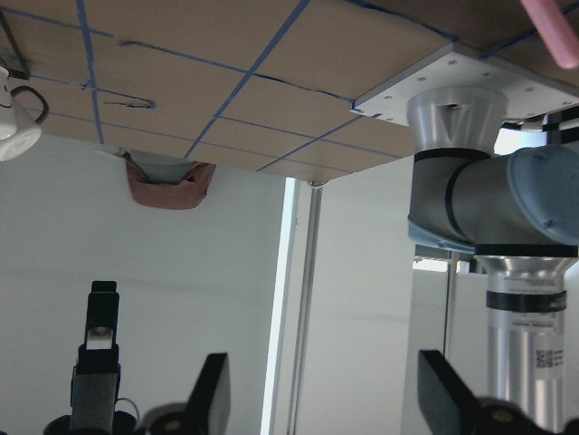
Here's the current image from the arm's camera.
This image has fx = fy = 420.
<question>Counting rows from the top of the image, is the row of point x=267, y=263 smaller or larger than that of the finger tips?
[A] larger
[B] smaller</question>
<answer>B</answer>
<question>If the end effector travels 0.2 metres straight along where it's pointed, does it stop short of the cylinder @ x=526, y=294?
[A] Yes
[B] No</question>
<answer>A</answer>
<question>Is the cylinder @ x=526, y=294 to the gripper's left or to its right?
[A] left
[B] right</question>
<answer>B</answer>
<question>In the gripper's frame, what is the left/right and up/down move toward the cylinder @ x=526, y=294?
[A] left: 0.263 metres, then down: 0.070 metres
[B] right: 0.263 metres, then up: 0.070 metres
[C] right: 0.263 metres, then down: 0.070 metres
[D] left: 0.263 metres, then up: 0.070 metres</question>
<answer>C</answer>
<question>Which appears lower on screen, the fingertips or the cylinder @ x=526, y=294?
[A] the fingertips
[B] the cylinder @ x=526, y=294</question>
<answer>A</answer>
